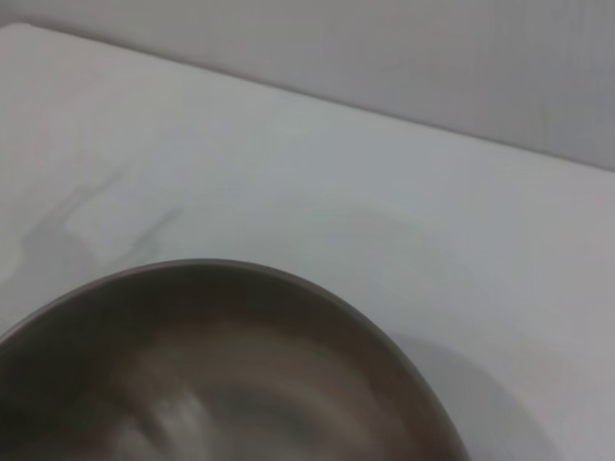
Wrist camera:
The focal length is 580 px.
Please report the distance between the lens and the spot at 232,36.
It's 42.1 cm away.
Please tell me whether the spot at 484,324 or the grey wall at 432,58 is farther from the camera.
The grey wall at 432,58 is further away.
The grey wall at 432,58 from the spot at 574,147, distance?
Straight line: 9.6 cm.
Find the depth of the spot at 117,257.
Estimated at 33.9 cm.
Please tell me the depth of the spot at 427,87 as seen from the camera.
36.0 cm, roughly.
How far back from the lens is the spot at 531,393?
Estimated at 26.3 cm.
